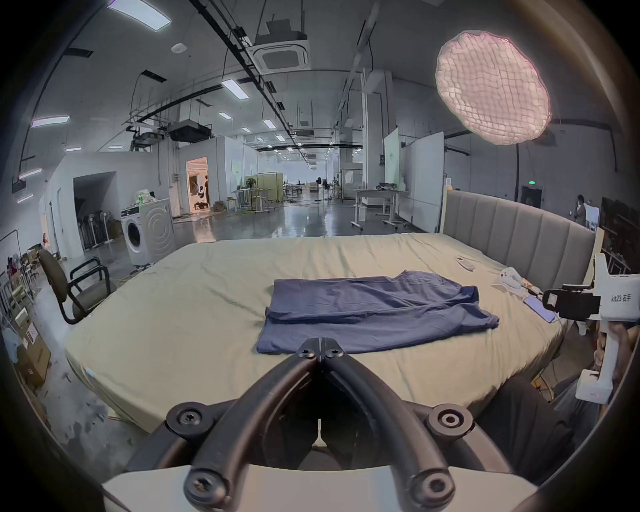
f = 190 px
When you look at this photo, can you tell me which of the two, the spot at pixel 253,316 or the spot at pixel 312,141, is positioned farther away from the camera that took it?
the spot at pixel 312,141
From where this photo was taken, how far away is the spot at pixel 343,136?
21.2 ft
Depth estimate for the spot at pixel 274,214, please.
17.2 ft
As seen in the photo, which lies farther from the camera: the spot at pixel 201,216 or the spot at pixel 474,232?
the spot at pixel 201,216
Please report the distance between the lens and the spot at pixel 433,157.
8.3 ft
